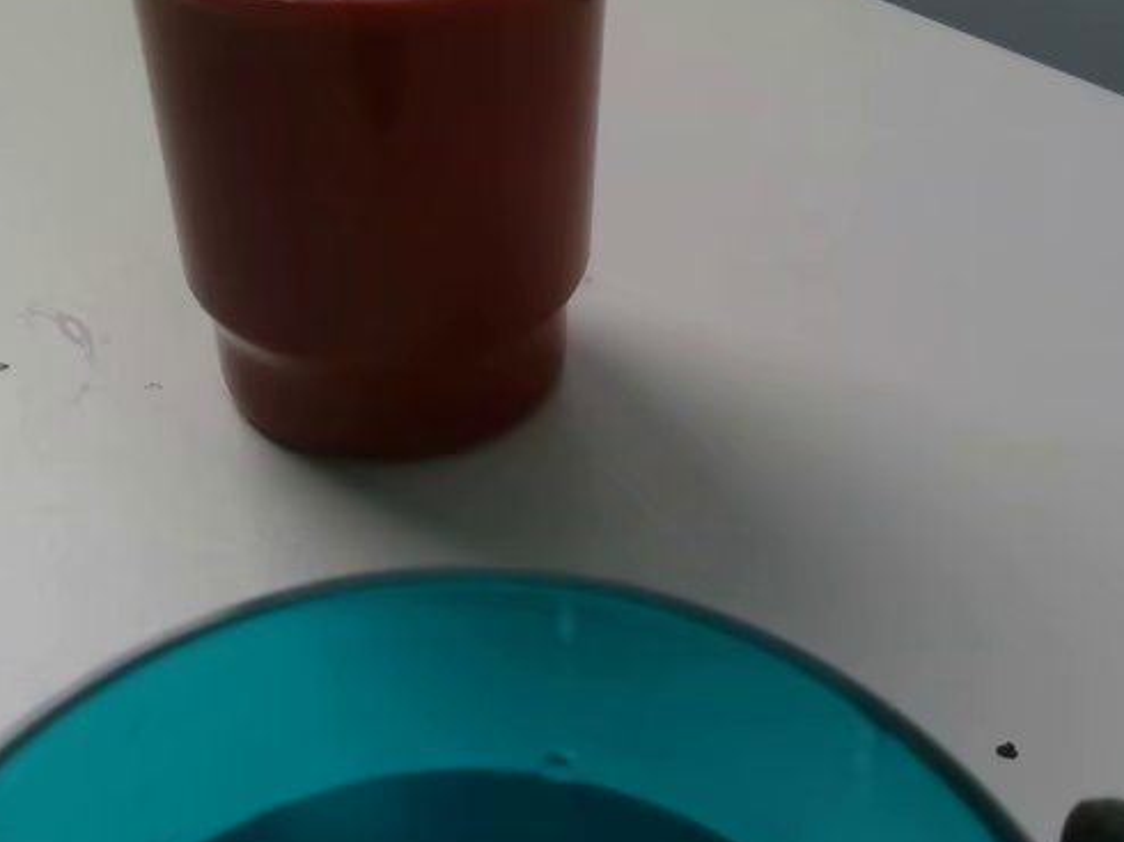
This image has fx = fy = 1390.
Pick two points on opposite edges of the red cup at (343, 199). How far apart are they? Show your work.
Real size ≈ 7.2 cm
Opposite edges: (173, 199), (590, 199)
Size in the image = 590 - 173 = 417 px
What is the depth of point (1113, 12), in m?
0.476
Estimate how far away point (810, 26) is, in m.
0.401
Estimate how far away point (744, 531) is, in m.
0.246
